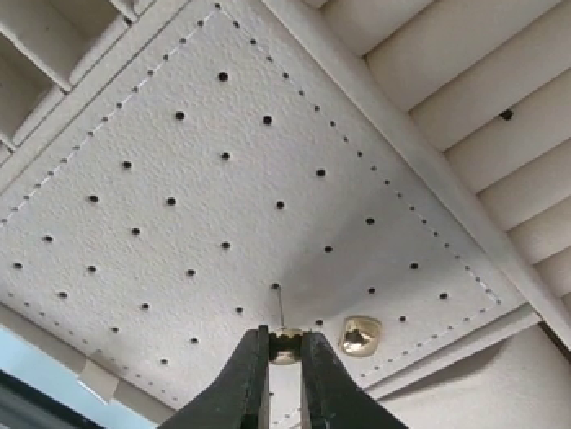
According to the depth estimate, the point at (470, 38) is twelve centimetres from the camera.
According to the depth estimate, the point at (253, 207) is fourteen centimetres from the camera.
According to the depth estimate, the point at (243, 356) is twelve centimetres from the camera.
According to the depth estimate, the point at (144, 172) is thirteen centimetres from the camera.
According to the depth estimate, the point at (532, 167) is fourteen centimetres from the camera.
